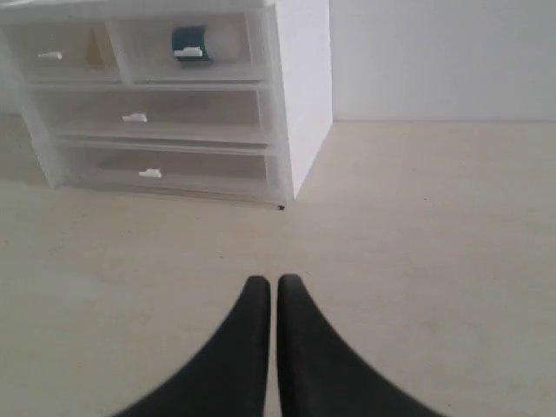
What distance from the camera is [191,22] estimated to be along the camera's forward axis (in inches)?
17.21

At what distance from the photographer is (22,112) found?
0.555m

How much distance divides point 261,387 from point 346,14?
621mm

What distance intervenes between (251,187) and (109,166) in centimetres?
20.0

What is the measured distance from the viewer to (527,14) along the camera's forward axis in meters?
0.553

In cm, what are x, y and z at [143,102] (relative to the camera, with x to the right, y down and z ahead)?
(-15.4, -10.3, 49.9)

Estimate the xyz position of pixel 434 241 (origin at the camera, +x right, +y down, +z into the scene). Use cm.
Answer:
(15.7, 5.1, 42.5)

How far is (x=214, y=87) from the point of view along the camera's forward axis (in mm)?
452

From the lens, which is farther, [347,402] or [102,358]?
[102,358]

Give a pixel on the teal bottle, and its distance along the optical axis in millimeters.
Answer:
[188, 41], 446 millimeters

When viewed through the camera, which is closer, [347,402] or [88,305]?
[347,402]

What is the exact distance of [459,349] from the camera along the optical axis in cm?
31.8

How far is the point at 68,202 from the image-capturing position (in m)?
0.566

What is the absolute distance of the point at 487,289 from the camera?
365 millimetres

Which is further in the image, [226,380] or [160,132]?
[160,132]

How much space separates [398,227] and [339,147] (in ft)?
0.687

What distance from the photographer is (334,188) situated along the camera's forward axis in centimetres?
53.0

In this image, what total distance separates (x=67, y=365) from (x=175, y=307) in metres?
0.093
